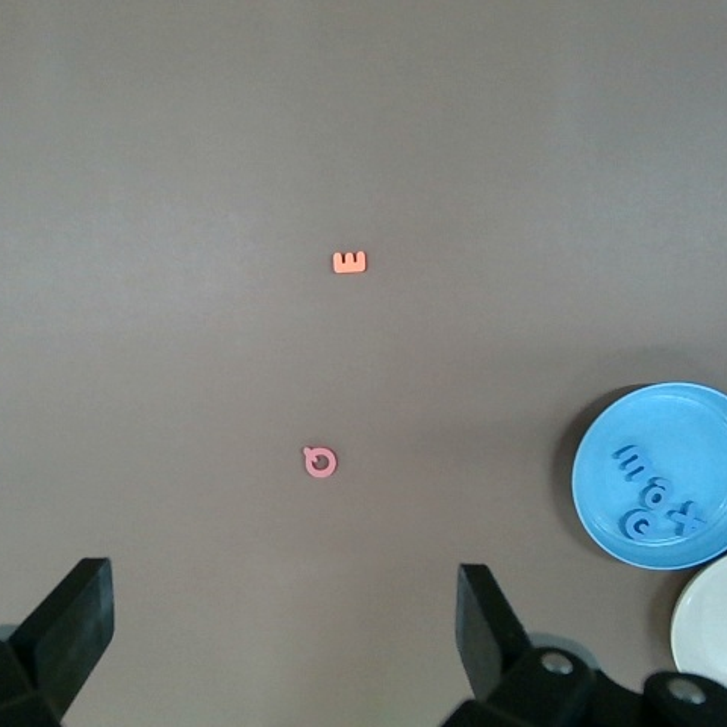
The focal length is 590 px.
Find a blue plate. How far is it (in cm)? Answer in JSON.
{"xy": [673, 461], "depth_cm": 61.2}
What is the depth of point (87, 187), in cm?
60.6
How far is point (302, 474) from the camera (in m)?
0.634
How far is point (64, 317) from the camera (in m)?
0.624
